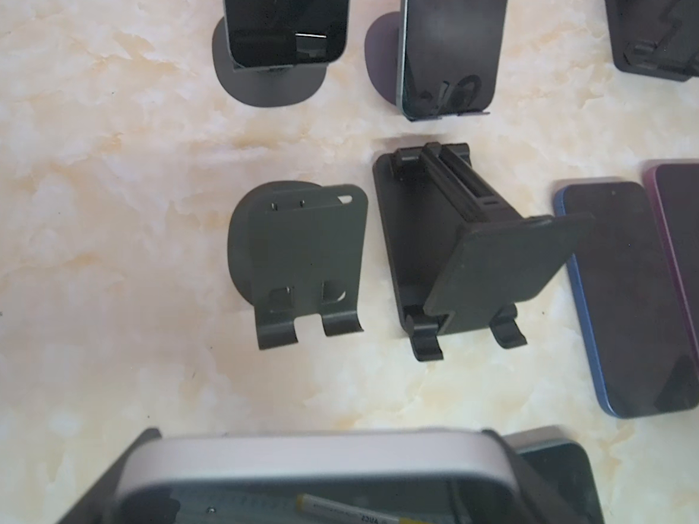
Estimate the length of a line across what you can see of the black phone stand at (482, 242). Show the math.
Actual size ≈ 11.3 cm
Endpoints: (390, 260), (593, 222)
Size in pixels = √((593 - 390)² + (260 - 222)²) = 207 px
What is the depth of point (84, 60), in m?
0.276
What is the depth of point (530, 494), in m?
0.071
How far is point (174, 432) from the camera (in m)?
0.226
